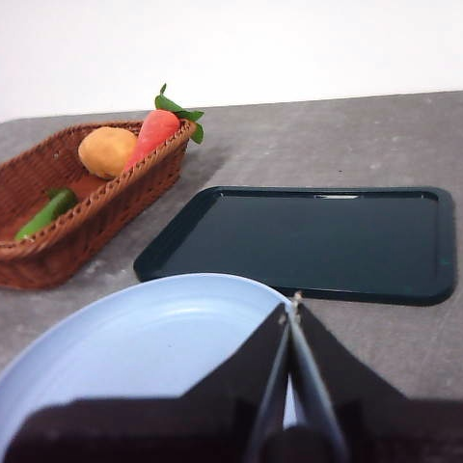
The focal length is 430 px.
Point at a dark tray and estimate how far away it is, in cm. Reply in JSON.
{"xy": [312, 242], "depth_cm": 37.8}
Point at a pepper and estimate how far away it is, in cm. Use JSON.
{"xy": [44, 212], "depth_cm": 41.0}
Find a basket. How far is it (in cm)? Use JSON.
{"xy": [69, 246], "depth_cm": 36.8}
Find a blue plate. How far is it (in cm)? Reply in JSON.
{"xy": [138, 347], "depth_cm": 30.6}
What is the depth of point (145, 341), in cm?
31.0
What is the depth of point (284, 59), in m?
0.730
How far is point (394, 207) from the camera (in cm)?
40.8
